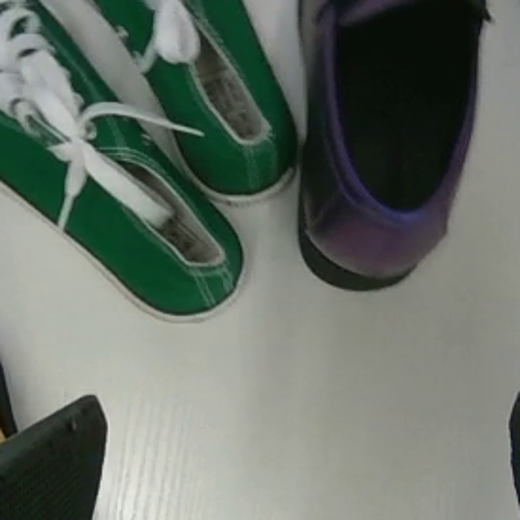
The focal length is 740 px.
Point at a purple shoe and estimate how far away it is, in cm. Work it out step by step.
Location: (394, 10)
Edge pixels: (309, 75), (475, 75)
Size in pixels = 475 - 309 = 166 px
True size ≈ 8.1 cm
Depth = focal length · true size / size in pixels = 740 · 8.1 / 166 = 36.1 cm
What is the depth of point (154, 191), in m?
0.368
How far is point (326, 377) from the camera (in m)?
0.414
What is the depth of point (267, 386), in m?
0.411
